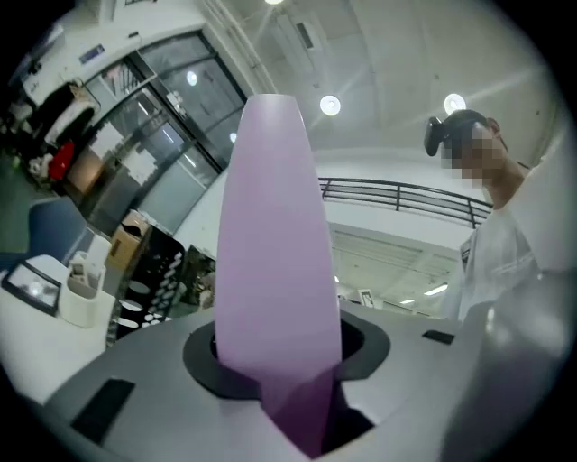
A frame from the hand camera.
Of the spot at (335, 238) and the spot at (195, 207), the camera is closer to the spot at (195, 207).
The direct distance between the spot at (382, 137) and the spot at (335, 238) works out to 3.02 metres.
The distance of the spot at (200, 152) from the spot at (178, 181) is about 0.78 metres.
The difference in camera distance, the spot at (352, 274) minus the spot at (200, 152), is 2.26 metres.
